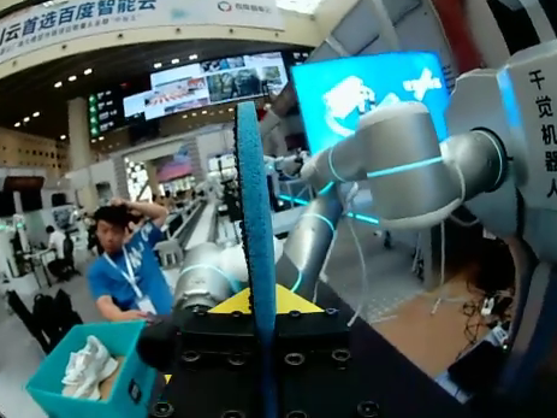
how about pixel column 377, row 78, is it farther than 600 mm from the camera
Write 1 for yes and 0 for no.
1
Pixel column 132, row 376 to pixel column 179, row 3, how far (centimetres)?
Straight line: 683.3 cm.
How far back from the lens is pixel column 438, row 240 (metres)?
1.675 m, roughly.
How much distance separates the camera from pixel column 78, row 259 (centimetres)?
458.0 cm or so.
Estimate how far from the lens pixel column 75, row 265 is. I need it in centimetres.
Estimated at 426.1 cm.
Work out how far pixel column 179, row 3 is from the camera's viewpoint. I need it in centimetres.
That's 426.8 cm.
